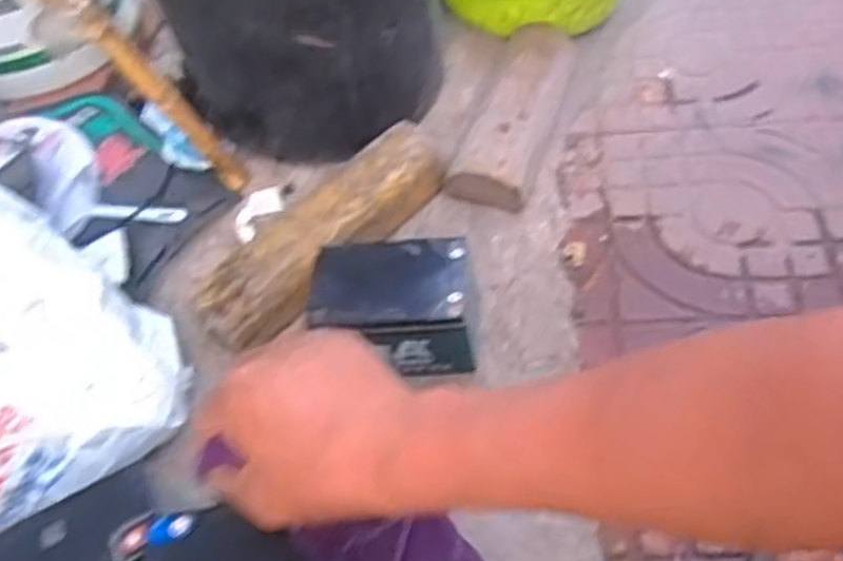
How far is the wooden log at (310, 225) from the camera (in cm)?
89.5
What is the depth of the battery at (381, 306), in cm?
81.8
